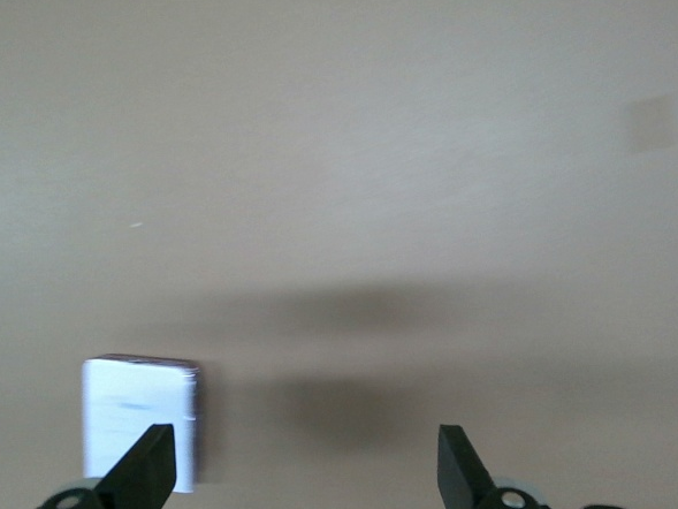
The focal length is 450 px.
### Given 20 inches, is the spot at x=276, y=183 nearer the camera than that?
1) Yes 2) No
1

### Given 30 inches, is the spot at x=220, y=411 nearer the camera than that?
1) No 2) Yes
2

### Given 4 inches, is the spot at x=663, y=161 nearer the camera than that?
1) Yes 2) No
2

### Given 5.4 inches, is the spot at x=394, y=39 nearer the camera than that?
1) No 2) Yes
1

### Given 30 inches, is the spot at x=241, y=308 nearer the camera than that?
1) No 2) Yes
2

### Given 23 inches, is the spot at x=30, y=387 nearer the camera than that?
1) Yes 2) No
1

